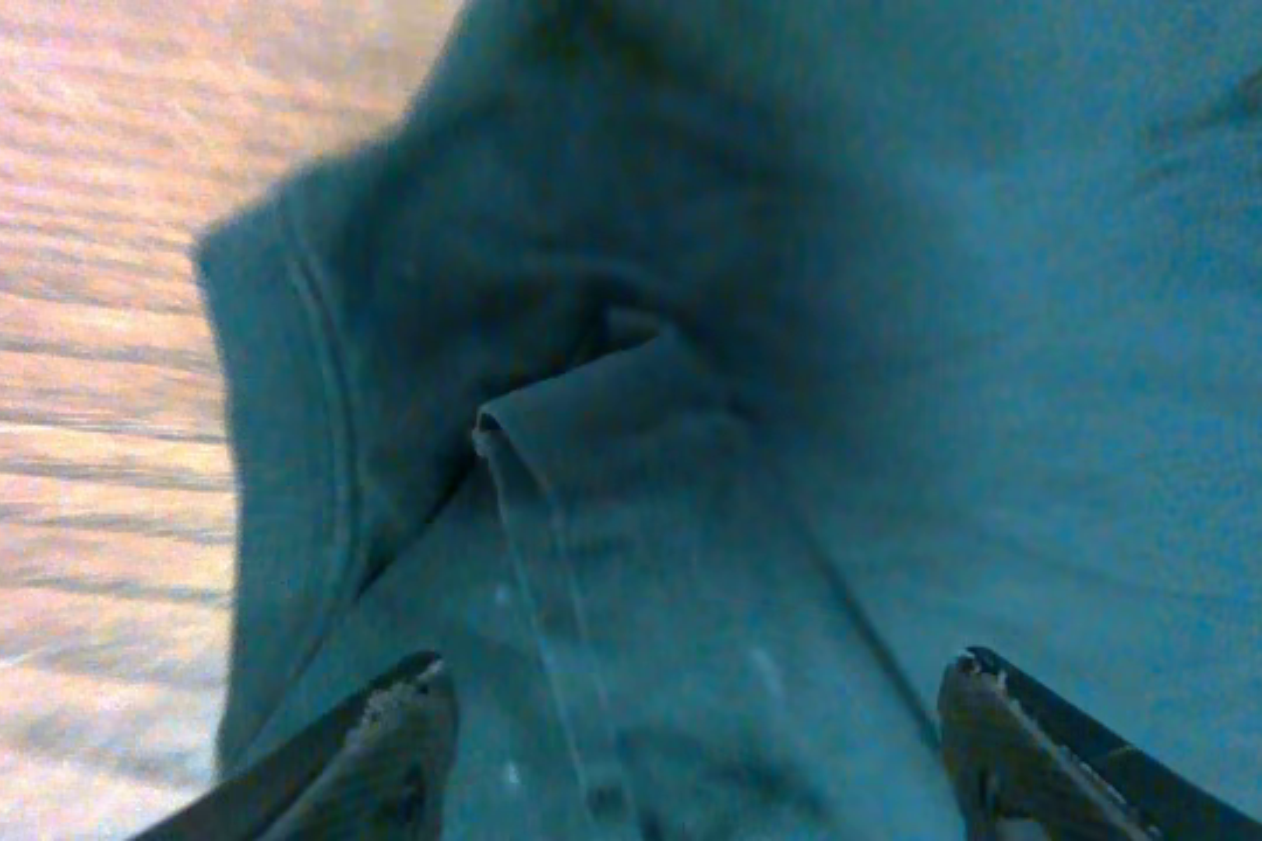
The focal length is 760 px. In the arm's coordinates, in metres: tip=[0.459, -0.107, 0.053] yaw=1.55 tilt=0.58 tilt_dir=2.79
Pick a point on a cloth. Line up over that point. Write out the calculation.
Cloth: pixel (840, 337)
Where the gripper would land: (634, 612)
Gap right in the image ≈ 0.042 m
Gap up in the image ≈ 0.057 m
Image right, in the arm's axes = (cos(yaw), sin(yaw)) = (cos(1.55), sin(1.55)) = (0.021, 1.000)
Image up, in the arm's axes = (-sin(yaw), cos(yaw)) = (-1.000, 0.021)
Move = gap right × image right + gap up × image up = 0.042 × (0.021, 1.000) + 0.057 × (-1.000, 0.021) = (-0.056, 0.043) m
Target = tip + move = (0.459, -0.107) + (-0.056, 0.043) = (0.403, -0.064) m
Distance to move = √((-0.056)² + 0.043²) = 0.071 m
Lined up before the move (within 0.02 m)? 0.071 ≥ 0.02, so no
